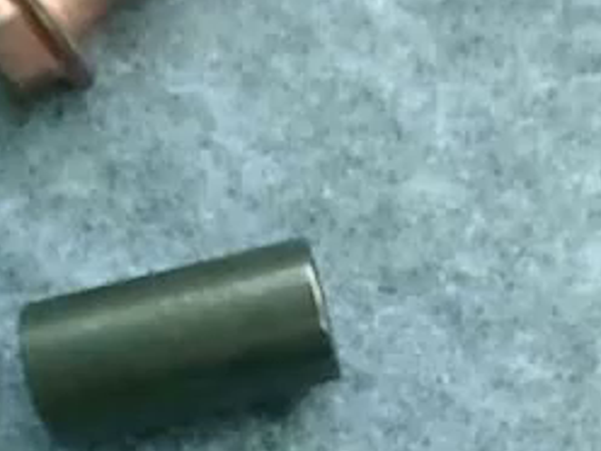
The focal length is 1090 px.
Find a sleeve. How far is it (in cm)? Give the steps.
Pixel: (180, 340)
Edge pixels: (27, 384), (329, 313)
Apparent size = sqrt((329 - 27)^2 + (384 - 313)^2) = 310 px
Real size: about 3.5 cm
Distance from the camera = focal length * real size / apparent size = 1090 * 3.5 / 310 = 12.3 cm
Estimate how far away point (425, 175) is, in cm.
14.6
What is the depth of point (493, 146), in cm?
14.7
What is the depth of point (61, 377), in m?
0.126
